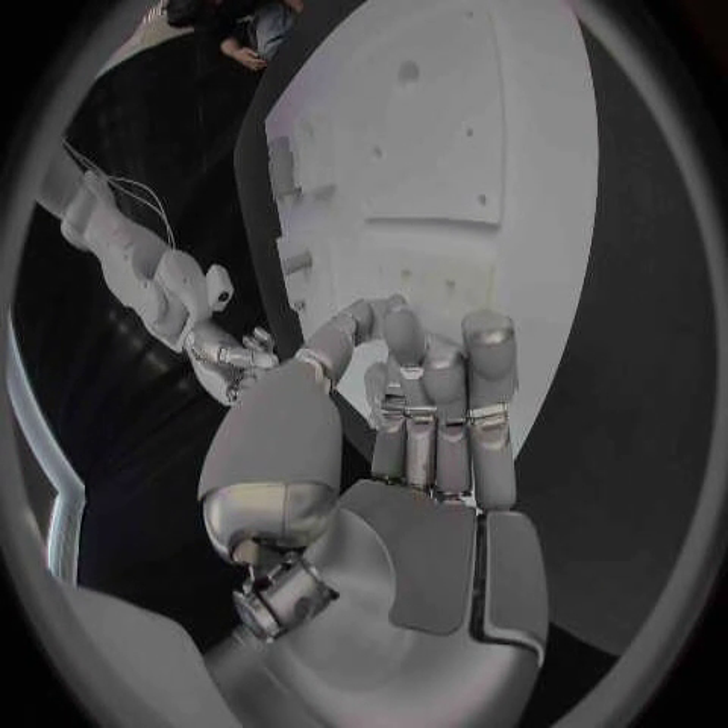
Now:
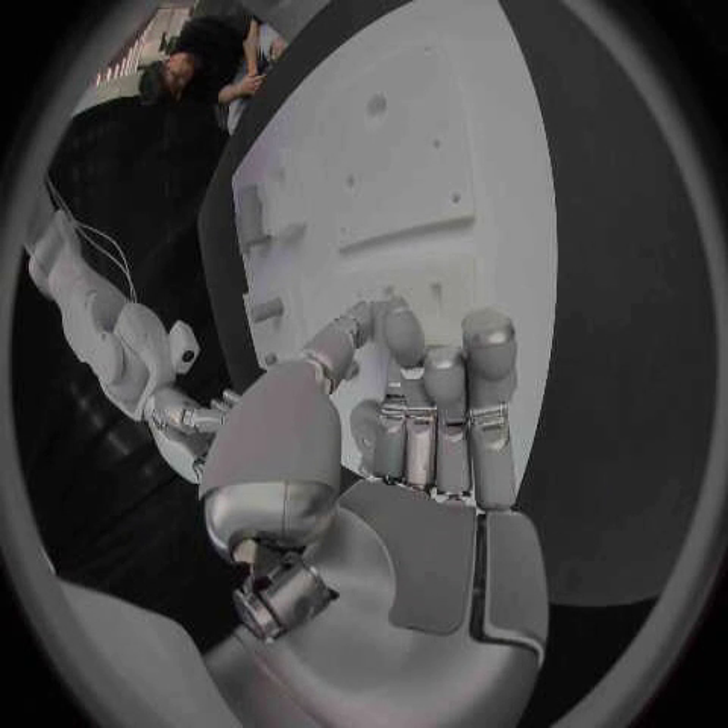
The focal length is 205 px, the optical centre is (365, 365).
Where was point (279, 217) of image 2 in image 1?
[310, 174]
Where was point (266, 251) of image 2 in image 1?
[298, 201]
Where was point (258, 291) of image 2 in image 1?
[290, 241]
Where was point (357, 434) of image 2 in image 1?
[368, 391]
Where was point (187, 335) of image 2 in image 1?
[223, 278]
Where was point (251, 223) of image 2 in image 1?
[282, 178]
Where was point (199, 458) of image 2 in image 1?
[232, 385]
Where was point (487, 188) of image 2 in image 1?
[520, 194]
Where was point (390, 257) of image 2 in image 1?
[413, 239]
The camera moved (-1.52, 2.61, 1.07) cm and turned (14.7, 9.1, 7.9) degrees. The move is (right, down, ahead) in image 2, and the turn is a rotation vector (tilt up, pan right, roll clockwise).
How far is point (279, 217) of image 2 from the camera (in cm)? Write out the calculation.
Same point in image 1: (310, 174)
Lens distortion: too large to triangulate
Estimated depth: about 18.1 cm
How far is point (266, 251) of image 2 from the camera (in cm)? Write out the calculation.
Same point in image 1: (298, 201)
Lens distortion: too large to triangulate
Estimated depth: about 23.6 cm
